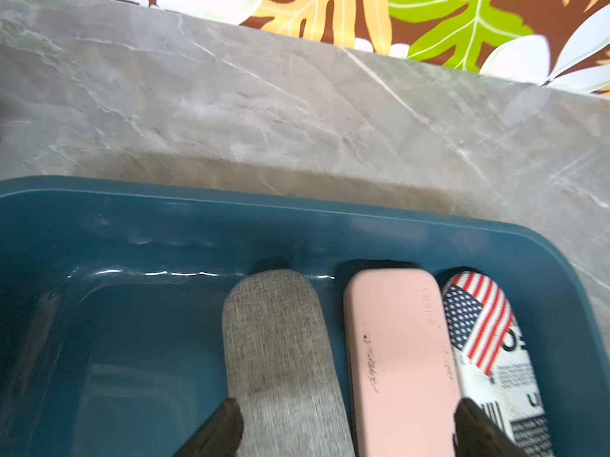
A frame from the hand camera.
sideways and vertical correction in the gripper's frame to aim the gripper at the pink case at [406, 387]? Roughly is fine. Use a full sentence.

The sideways and vertical offset from the gripper's axis to the pink case at [406, 387] is 4 cm to the right and 6 cm down.

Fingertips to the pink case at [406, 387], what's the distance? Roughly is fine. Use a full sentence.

From the fingertips, the distance to the pink case at [406, 387] comes to 10 cm.

